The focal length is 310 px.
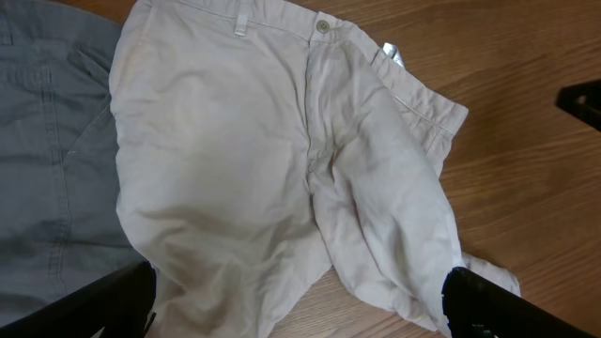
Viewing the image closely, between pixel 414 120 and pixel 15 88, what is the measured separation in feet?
1.546

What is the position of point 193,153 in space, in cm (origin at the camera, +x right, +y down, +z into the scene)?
(-13.5, -2.1, 38.2)

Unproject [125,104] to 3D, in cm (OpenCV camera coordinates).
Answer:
(-19.3, -7.1, 33.1)

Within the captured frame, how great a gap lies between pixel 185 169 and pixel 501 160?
17.06 inches

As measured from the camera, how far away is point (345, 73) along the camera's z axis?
0.400 meters

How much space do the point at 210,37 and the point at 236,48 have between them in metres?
0.034

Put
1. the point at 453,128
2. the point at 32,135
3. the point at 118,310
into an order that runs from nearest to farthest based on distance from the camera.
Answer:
the point at 118,310 → the point at 32,135 → the point at 453,128

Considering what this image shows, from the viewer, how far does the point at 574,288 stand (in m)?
0.447

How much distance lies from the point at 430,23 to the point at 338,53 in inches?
5.42

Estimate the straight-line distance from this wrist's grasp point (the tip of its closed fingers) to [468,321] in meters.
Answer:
0.049

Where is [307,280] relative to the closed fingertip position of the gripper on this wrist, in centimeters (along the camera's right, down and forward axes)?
(0.9, 11.1, 30.5)

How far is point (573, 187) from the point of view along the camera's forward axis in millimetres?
445

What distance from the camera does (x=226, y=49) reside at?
0.384 metres

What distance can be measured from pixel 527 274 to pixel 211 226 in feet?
1.482

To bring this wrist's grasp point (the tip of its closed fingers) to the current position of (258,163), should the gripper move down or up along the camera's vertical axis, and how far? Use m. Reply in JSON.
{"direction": "up", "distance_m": 0.042}

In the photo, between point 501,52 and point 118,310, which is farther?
point 501,52

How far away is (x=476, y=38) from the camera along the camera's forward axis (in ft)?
1.390

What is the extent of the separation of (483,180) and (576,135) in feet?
0.532

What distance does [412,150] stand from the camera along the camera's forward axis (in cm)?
35.7

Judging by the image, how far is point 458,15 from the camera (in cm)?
42.0

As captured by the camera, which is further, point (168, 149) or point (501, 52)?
point (501, 52)

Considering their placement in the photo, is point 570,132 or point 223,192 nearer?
point 223,192

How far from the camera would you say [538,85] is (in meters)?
0.436

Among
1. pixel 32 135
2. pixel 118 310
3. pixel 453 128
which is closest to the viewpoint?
pixel 118 310

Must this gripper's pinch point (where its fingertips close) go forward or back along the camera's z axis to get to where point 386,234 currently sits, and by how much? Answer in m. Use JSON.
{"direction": "forward", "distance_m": 0.270}

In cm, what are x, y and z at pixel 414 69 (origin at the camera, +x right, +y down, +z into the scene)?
(15.4, -13.8, 41.4)

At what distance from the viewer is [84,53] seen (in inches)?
12.98
